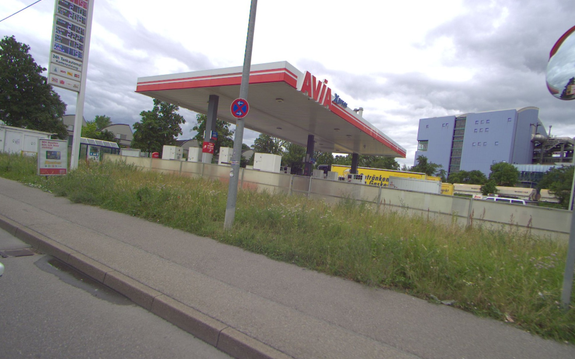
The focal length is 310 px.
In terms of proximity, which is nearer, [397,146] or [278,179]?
[278,179]

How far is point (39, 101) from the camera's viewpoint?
41.5 meters

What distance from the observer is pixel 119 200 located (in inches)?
311

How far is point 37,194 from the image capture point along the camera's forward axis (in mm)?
8972

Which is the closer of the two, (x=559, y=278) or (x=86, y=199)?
(x=559, y=278)

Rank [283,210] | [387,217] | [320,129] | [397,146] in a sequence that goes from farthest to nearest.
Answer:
1. [397,146]
2. [320,129]
3. [387,217]
4. [283,210]

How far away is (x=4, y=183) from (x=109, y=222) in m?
7.16

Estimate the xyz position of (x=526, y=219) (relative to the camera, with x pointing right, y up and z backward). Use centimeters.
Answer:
(599, -97, -757)

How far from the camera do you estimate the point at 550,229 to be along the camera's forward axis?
7.35 metres

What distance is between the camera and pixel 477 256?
479 cm

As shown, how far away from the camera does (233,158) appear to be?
14848mm

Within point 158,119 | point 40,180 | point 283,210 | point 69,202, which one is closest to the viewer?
point 283,210

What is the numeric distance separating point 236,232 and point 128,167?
12.8 meters

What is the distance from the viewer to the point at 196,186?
10174mm

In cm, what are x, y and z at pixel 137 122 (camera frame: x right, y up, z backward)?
(-2674, 979, -5488)

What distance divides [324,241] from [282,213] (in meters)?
1.28

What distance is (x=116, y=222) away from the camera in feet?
21.6

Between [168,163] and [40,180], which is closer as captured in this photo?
[40,180]

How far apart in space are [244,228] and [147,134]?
56.0 m

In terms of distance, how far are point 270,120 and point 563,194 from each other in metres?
84.4

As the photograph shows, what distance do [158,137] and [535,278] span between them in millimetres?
60868

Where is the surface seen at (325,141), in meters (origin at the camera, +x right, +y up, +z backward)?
(3.35, 3.25, -27.00)

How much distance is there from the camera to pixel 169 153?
17121 millimetres
